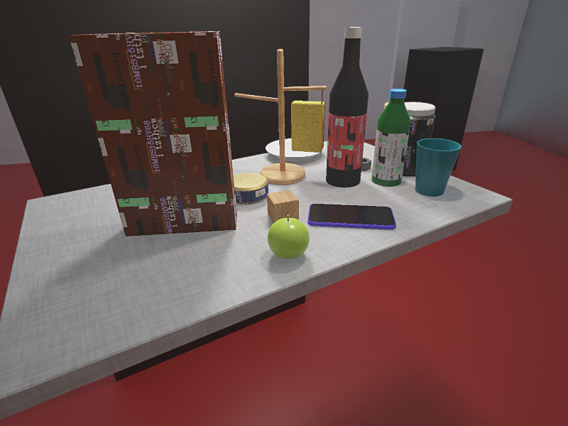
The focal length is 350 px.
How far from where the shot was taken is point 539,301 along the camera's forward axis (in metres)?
1.672

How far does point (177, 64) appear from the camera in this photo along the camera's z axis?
18.27 inches

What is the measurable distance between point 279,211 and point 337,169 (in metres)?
0.200

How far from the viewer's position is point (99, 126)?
49.4 centimetres

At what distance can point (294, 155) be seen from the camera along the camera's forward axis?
0.914 meters

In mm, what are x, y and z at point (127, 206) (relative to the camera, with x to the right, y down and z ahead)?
(-252, -10, 557)

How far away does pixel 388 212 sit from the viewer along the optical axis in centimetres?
62.2

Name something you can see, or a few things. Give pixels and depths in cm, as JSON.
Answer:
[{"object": "phone", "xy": [351, 216], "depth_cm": 61.1}, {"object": "sponge", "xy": [307, 126], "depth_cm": 72.6}, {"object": "box", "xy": [161, 128], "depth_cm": 50.2}, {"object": "bottle", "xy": [391, 141], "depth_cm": 69.2}]

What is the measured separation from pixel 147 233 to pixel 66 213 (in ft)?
0.666

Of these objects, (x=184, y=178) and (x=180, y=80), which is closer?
(x=180, y=80)

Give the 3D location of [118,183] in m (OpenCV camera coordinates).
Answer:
(-0.257, -0.046, 0.537)

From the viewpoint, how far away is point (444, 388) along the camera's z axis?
1.288m

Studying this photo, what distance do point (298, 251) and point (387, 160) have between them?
33.4cm

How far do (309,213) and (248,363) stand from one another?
0.999m

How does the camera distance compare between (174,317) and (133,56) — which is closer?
(174,317)

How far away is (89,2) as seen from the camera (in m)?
0.830

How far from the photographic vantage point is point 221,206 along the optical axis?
1.871ft

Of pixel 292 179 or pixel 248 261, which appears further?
pixel 292 179
